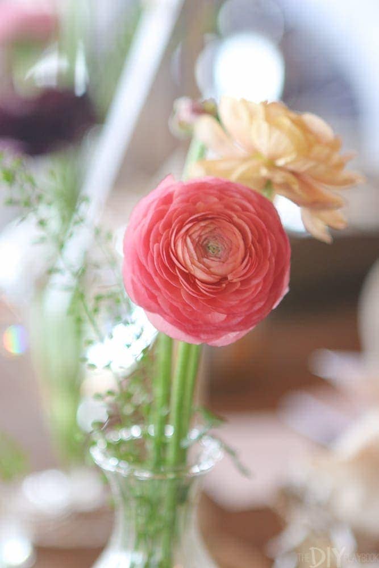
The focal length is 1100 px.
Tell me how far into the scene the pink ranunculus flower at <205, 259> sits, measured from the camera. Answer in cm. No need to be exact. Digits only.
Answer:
37
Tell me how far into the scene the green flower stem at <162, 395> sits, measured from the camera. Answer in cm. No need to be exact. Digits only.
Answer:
43
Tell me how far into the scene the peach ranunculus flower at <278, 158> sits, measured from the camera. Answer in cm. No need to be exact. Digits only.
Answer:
39
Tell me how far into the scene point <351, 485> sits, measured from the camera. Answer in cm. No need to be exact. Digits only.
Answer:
60
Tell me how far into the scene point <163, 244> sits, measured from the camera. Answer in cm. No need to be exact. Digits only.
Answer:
37
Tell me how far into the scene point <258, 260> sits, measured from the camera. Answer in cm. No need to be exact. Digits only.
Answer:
37
